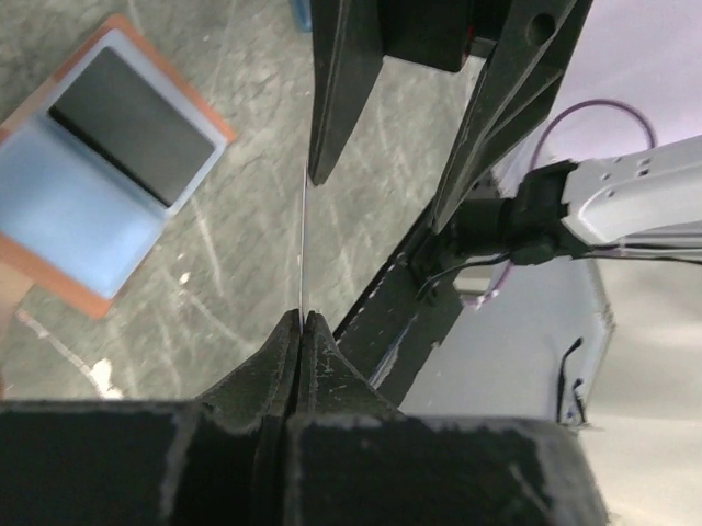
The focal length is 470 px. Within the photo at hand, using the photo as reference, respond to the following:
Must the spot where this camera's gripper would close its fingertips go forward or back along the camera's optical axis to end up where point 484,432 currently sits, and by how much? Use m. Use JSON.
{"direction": "back", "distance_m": 0.115}

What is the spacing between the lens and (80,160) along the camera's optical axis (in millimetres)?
261

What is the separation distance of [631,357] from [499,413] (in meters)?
0.723

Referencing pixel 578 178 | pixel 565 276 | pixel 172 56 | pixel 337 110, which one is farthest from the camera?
pixel 565 276

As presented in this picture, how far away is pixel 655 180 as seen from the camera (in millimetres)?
371

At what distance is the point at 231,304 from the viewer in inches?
13.81

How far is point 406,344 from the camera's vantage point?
0.493m

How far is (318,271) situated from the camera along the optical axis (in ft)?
1.351

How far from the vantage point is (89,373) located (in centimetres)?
27.9

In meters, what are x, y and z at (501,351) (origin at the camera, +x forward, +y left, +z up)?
(0.647, -0.202, -0.119)

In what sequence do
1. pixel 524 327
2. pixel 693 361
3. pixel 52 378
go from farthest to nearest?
pixel 693 361 → pixel 524 327 → pixel 52 378

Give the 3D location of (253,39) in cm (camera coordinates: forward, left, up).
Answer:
(36.2, 7.5, 17.3)

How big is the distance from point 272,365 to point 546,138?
0.753 meters

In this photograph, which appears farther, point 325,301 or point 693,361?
point 693,361

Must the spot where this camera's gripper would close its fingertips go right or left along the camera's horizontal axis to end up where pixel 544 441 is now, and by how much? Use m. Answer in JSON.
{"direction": "right", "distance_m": 0.028}

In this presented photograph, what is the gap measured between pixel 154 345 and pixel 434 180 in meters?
0.350

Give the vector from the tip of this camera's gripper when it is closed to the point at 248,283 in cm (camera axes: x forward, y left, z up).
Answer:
(21.3, 6.5, 0.3)

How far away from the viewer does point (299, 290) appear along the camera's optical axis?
398mm

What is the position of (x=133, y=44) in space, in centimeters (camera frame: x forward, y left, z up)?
(27.9, 13.2, 13.3)

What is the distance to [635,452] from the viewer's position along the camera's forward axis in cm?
140.4

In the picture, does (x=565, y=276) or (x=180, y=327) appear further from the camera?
(x=565, y=276)

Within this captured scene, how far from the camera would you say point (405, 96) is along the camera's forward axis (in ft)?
1.626

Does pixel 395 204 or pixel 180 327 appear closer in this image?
pixel 180 327

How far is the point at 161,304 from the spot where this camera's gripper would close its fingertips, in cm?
19.9

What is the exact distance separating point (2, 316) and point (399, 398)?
0.358 m

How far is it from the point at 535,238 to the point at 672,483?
4.523 feet

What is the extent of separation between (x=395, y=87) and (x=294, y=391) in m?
0.449
